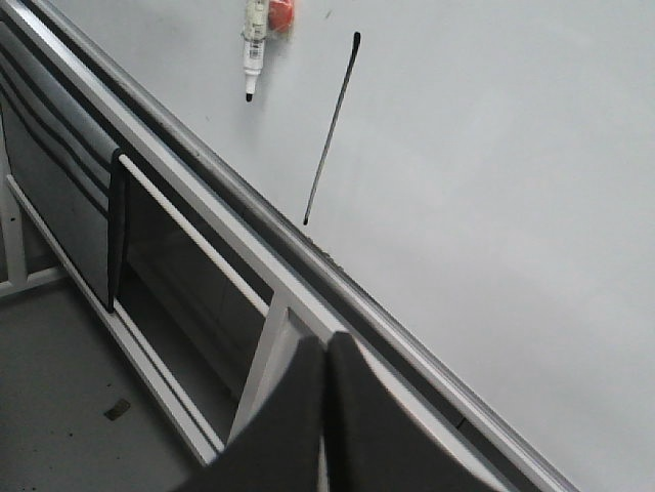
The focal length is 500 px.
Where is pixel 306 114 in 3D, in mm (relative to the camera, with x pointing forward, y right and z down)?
(368, -18, -89)

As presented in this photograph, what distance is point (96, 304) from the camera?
0.808m

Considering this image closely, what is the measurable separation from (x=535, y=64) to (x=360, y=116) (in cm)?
11.8

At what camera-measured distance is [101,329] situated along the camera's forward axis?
4.055 ft

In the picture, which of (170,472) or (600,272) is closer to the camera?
(600,272)

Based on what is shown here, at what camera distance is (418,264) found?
0.336 meters

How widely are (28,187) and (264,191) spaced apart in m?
0.669

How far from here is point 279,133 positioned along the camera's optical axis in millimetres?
395

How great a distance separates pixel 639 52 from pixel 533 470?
24.6 centimetres

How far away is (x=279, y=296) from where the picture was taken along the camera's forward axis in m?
0.450

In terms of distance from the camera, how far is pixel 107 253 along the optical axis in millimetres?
714

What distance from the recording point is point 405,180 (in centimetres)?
32.3

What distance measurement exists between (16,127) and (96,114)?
0.308 meters

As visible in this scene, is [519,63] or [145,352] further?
[145,352]

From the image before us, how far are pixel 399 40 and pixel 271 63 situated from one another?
0.118 m

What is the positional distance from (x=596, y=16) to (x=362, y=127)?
5.86 inches

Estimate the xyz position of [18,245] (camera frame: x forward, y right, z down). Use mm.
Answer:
(1133, -701, 22)

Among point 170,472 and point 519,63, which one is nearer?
point 519,63

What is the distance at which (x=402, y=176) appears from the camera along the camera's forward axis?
324 mm

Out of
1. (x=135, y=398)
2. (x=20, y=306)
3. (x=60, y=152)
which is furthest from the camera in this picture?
(x=20, y=306)

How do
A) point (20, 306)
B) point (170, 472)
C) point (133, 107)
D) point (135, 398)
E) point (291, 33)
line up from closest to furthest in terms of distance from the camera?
point (291, 33)
point (133, 107)
point (170, 472)
point (135, 398)
point (20, 306)

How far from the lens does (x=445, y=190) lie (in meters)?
0.305

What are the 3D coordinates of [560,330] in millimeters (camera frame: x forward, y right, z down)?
(280, 127, 53)
